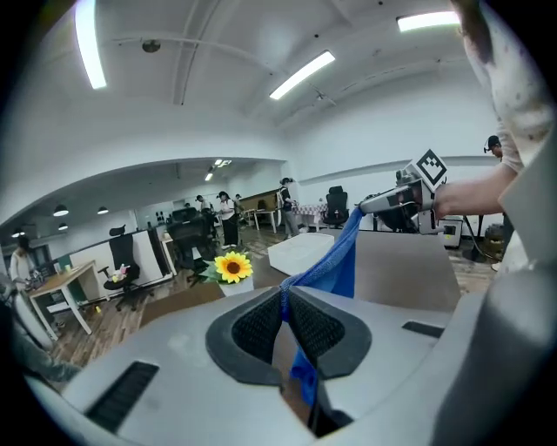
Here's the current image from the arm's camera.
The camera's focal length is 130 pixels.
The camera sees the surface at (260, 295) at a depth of 0.3 feet.
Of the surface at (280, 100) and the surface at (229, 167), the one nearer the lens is the surface at (280, 100).
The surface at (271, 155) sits 10.4 feet from the camera.
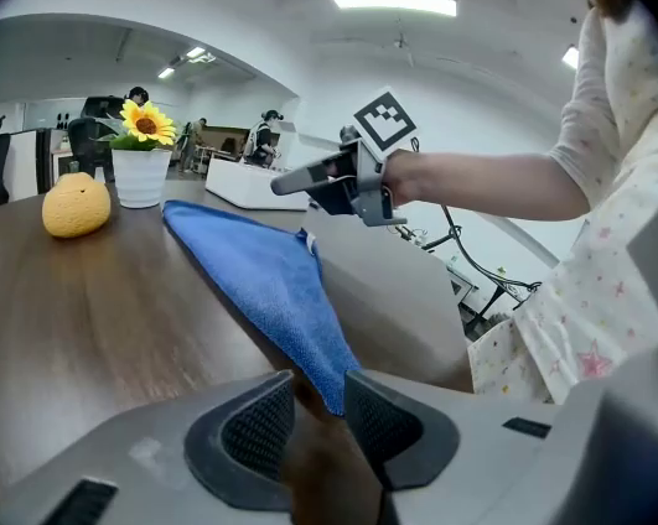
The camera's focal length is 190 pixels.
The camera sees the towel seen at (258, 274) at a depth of 0.6 feet.
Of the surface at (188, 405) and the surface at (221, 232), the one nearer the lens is the surface at (188, 405).
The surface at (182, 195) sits 1.2 feet from the camera.
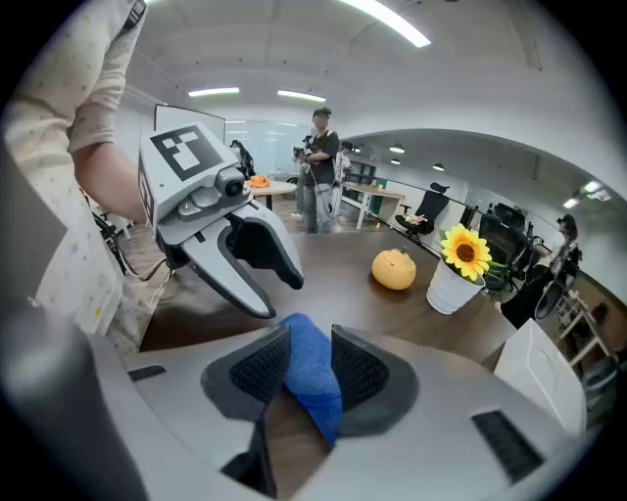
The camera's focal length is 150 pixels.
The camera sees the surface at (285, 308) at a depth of 0.8 feet.
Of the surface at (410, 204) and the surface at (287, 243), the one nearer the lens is the surface at (287, 243).
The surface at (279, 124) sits 11.7 feet from the camera.
